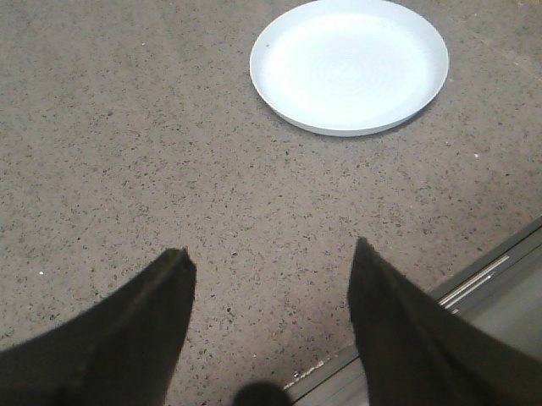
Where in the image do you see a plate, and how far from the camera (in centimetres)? <349, 66>, 40.8 centimetres
